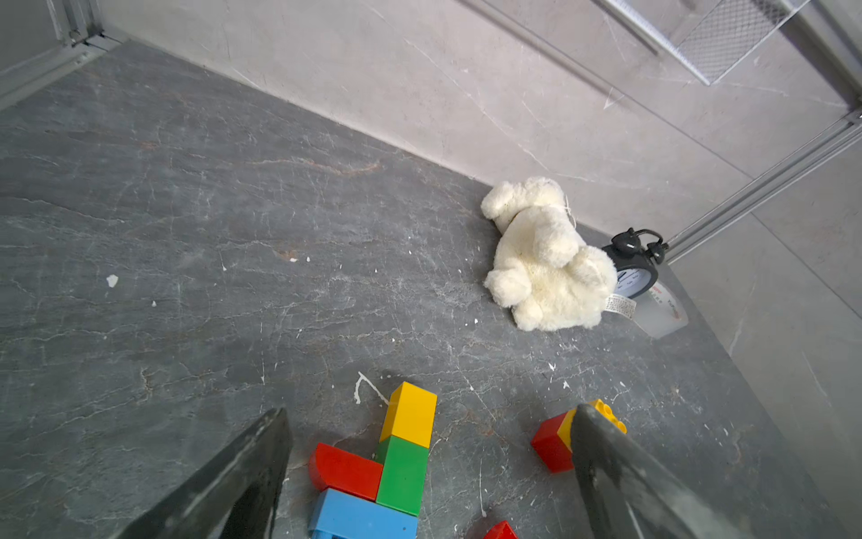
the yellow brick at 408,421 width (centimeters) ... 3.7
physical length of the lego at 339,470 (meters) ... 0.048
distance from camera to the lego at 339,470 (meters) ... 0.196
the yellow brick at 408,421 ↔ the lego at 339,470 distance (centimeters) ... 5.7
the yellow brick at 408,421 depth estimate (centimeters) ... 23.2
